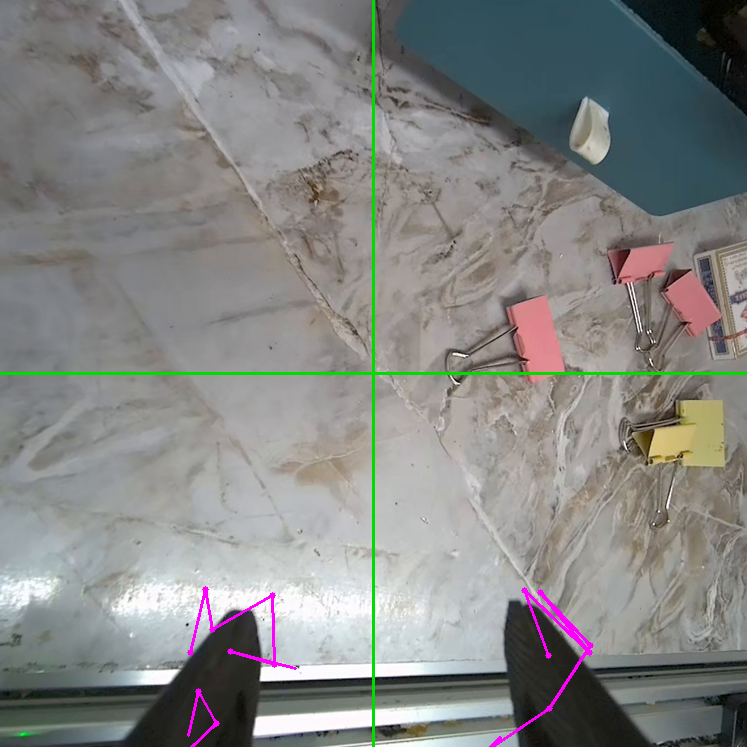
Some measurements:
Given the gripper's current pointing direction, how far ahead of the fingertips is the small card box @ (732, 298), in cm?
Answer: 30.8
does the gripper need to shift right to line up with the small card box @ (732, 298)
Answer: Yes
